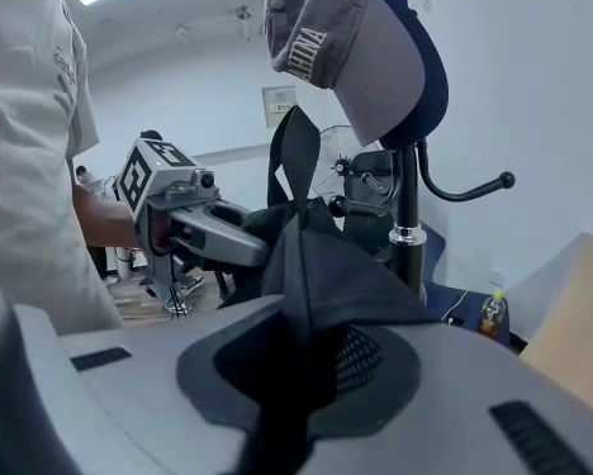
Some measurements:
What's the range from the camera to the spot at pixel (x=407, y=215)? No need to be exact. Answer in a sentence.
The camera is 0.23 meters from the spot at pixel (x=407, y=215).
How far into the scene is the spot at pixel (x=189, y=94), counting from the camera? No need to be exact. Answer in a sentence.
It's roughly 1.82 meters from the lens.
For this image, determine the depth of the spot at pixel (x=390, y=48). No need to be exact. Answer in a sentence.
It's roughly 0.10 meters from the lens.
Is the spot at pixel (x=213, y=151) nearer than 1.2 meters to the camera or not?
no
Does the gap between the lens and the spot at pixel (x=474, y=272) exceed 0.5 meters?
yes
